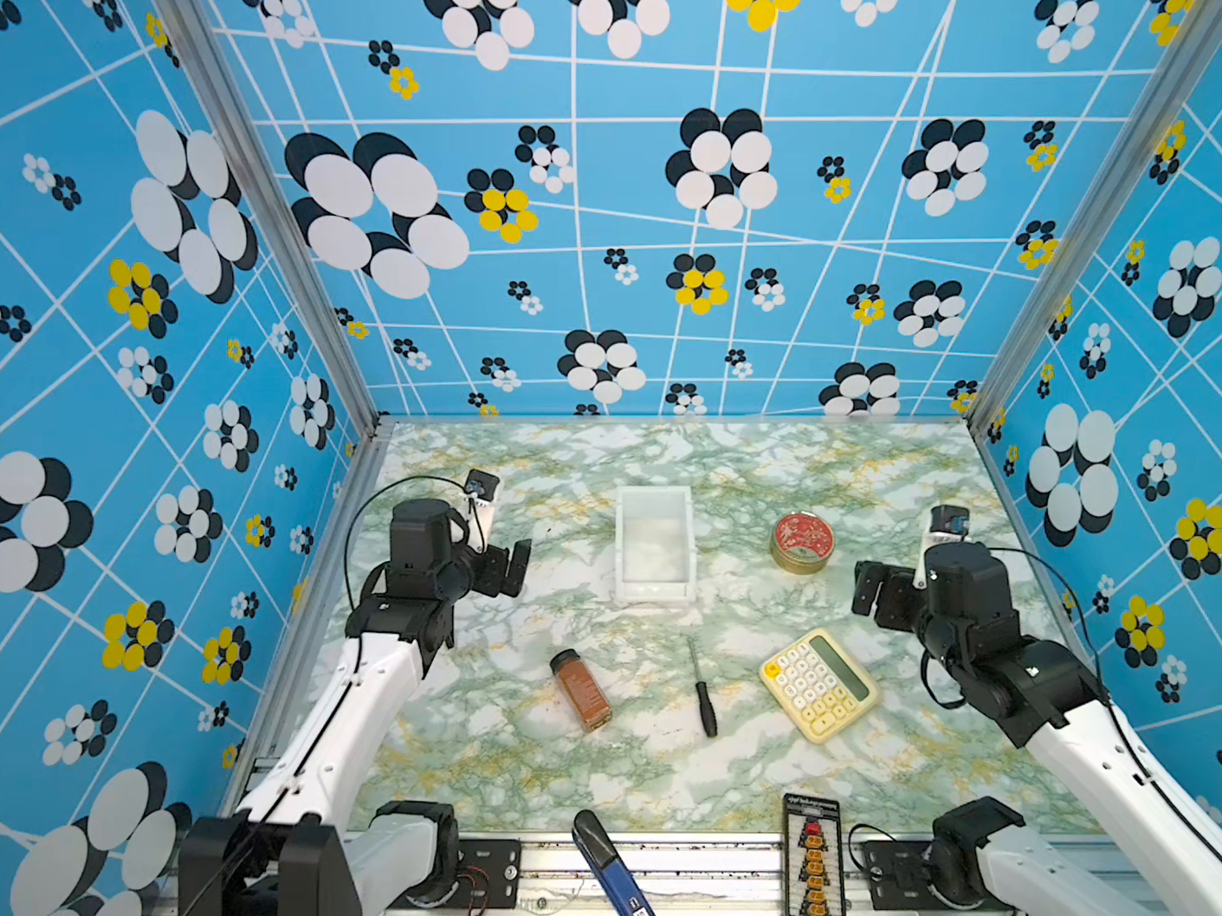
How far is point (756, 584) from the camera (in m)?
1.011
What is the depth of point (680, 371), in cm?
119.2
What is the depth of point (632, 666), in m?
0.918
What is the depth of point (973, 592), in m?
0.561
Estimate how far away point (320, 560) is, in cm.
109.0
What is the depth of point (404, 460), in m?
1.173
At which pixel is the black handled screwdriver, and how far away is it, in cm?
(708, 719), 85.6 cm
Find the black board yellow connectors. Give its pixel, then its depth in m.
(812, 857), 0.746 m
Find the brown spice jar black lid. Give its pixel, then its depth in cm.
(593, 712), 84.1 cm
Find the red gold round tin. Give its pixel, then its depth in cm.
(801, 543), 100.4 cm
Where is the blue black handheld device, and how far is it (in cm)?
(587, 831), 73.3 cm
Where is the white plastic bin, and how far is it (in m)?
(654, 525), 1.069 m
